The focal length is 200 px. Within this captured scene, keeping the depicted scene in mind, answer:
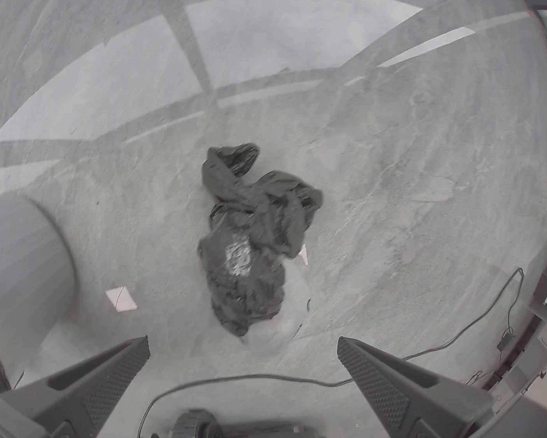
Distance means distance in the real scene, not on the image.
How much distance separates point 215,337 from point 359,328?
8.13 inches

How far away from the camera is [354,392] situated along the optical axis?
0.346m

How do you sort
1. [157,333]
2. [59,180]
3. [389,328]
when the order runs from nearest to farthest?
[59,180]
[157,333]
[389,328]

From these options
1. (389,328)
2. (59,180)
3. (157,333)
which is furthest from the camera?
(389,328)

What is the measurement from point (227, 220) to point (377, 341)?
329 millimetres

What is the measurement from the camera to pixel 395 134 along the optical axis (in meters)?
0.190

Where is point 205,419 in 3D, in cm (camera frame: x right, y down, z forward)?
(-12.1, 40.5, 26.8)

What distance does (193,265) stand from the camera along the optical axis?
0.198 metres

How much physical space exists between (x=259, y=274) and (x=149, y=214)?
0.134m

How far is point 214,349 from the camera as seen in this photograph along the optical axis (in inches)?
9.11

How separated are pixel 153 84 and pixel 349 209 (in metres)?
0.223

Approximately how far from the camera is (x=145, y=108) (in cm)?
14.8

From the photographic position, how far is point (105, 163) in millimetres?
152

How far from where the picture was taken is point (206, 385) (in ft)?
0.835

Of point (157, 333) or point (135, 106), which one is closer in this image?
point (135, 106)

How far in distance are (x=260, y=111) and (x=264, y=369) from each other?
0.336 m

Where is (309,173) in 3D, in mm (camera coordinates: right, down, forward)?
(35, -44, 192)

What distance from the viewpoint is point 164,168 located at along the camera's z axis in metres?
0.168

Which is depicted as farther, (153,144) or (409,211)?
(409,211)

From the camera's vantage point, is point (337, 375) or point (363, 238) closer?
point (363, 238)

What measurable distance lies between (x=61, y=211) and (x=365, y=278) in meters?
0.372

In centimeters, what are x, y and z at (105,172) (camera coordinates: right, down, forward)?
(-16.4, -5.2, 15.4)

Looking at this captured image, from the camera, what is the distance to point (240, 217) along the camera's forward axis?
128 millimetres
